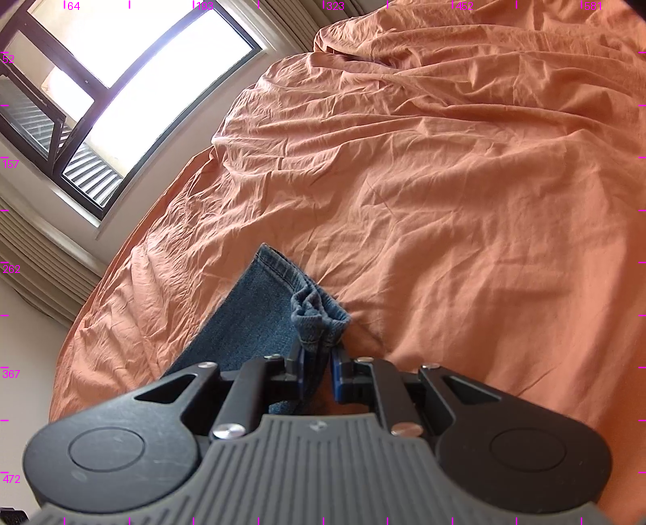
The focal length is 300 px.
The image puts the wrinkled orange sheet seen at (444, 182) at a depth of 8 inches.
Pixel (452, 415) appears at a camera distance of 2 inches.
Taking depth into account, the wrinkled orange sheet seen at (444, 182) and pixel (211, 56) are 68 inches apart.
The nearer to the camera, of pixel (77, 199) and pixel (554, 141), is pixel (554, 141).
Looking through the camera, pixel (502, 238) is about 6 inches away.
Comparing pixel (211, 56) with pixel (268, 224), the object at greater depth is pixel (211, 56).
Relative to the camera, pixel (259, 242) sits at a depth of 13 inches.
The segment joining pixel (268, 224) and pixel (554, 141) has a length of 11 inches.
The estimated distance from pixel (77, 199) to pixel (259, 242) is 69 inches.
